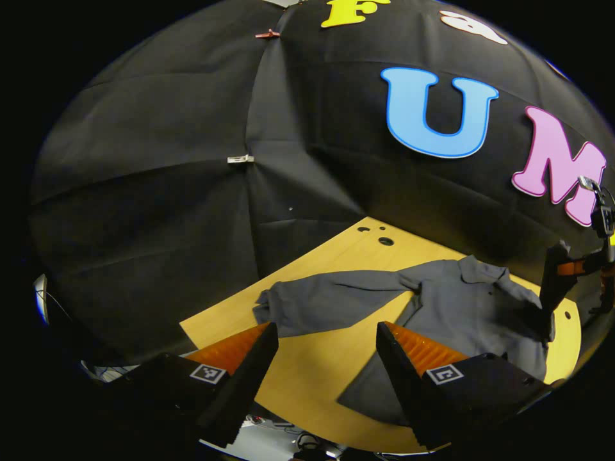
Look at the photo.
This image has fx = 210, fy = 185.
Question: Between the black cloth wall seen at (175, 191) and the wooden table seen at (316, 365), which is nearer the lens?
A. the wooden table
B. the black cloth wall
Answer: A.

Question: How far does the grey collared shirt seen at (463, 307) lie from the point of view of this shot?
A. 631 millimetres
B. 2089 millimetres
C. 347 millimetres
D. 1148 millimetres
Answer: C.

Question: how far between the spot at pixel (264, 252) and the grey collared shirt seen at (463, 307)
A. 740 millimetres
B. 1391 millimetres
Answer: A.

Question: Which is closer: the spot at pixel (325, 192), the spot at pixel (205, 128)?
A. the spot at pixel (325, 192)
B. the spot at pixel (205, 128)
Answer: B.

Question: What's the z-distance of the spot at pixel (432, 138) from the camera?
A. 277 millimetres
B. 676 millimetres
C. 1057 millimetres
D. 433 millimetres
Answer: D.

Question: What is the distance between the camera and the spot at pixel (264, 252)?
A. 837 millimetres
B. 1323 millimetres
Answer: A.

Question: How far is the spot at pixel (348, 358) from me, looking through this camera?
A. 265 millimetres
B. 85 millimetres
C. 150 millimetres
Answer: A.

